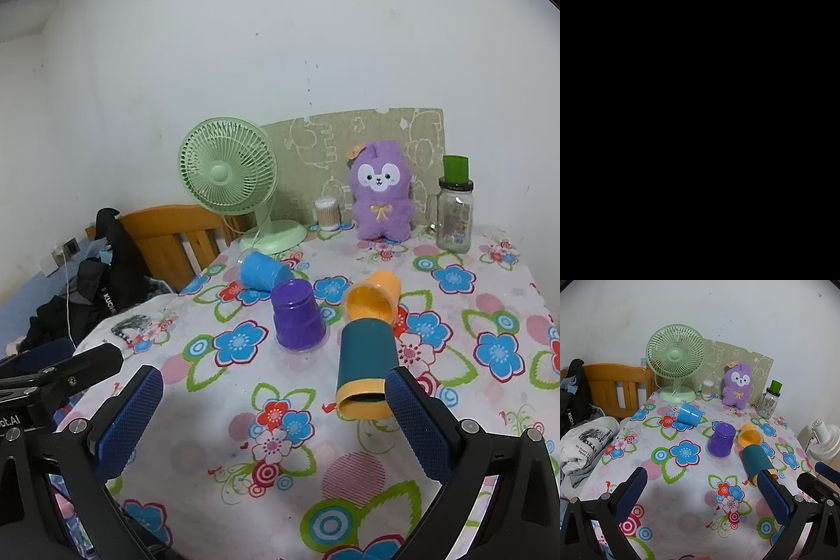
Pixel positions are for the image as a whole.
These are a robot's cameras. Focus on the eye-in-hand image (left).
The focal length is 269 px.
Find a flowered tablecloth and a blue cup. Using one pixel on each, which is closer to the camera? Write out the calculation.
Flowered tablecloth: at (205, 447), depth: about 25.9 cm
Blue cup: at (263, 271), depth: about 45.6 cm
Compare the depths: 25.9 < 45.6
Closer: flowered tablecloth
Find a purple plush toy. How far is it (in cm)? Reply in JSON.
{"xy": [382, 190], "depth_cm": 48.9}
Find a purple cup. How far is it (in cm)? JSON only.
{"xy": [297, 317], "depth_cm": 32.1}
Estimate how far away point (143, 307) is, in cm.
78.3
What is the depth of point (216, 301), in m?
0.506
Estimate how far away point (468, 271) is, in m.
0.387
